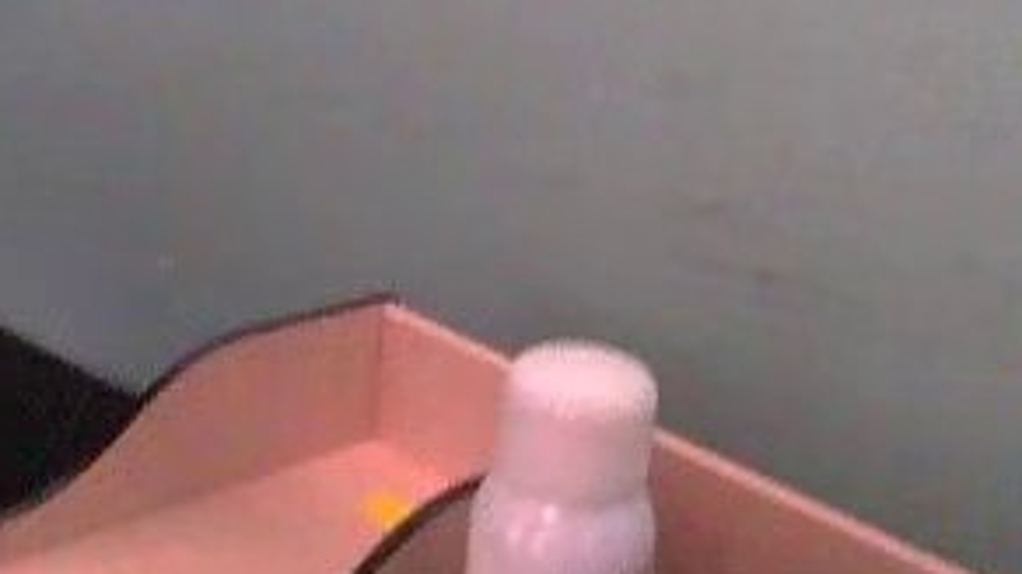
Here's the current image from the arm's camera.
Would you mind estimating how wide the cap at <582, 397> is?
Something like 3.4 centimetres.
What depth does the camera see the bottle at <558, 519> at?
Roughly 31.0 centimetres from the viewpoint.
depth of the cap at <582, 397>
Roughly 30.3 centimetres from the viewpoint.
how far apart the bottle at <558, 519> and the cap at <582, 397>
approx 2.9 centimetres
